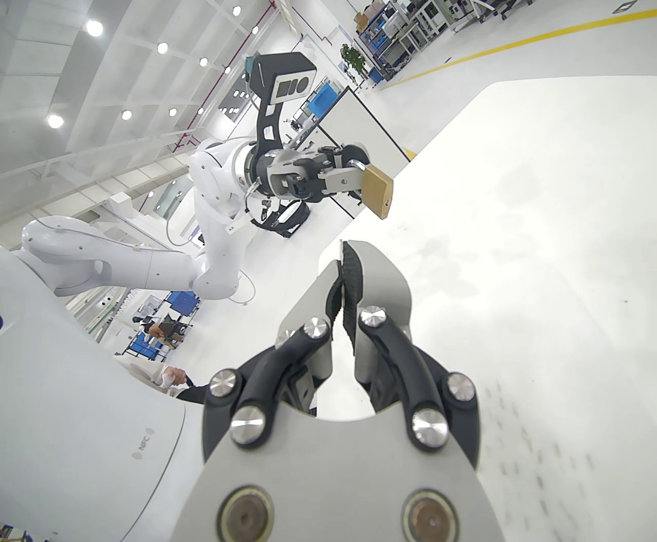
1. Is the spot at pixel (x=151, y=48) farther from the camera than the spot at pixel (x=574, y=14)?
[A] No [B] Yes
B
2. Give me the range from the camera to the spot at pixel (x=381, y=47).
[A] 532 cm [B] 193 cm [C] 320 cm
A
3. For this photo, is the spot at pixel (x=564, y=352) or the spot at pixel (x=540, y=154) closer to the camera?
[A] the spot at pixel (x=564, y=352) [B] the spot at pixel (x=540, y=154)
A
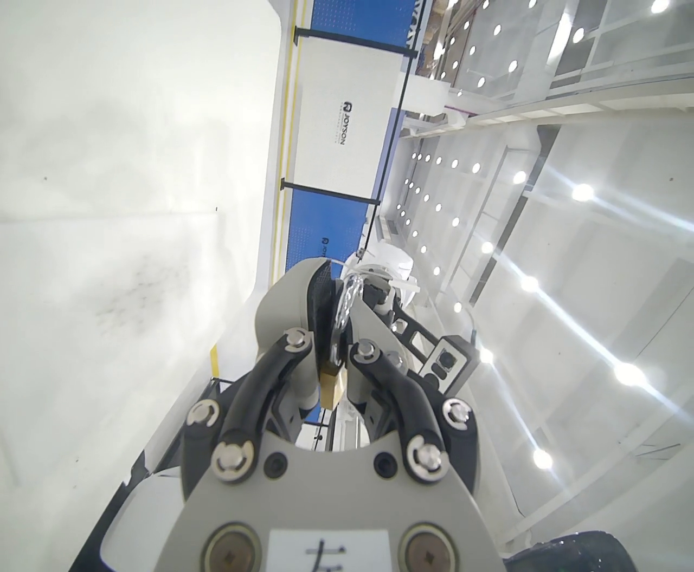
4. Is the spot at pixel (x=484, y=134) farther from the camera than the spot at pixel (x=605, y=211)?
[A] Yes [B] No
A
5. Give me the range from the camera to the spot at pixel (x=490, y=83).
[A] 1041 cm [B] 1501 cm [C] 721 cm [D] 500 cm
C
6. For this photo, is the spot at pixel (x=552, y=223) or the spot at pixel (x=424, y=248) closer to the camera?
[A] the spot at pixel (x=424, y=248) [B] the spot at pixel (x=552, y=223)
B
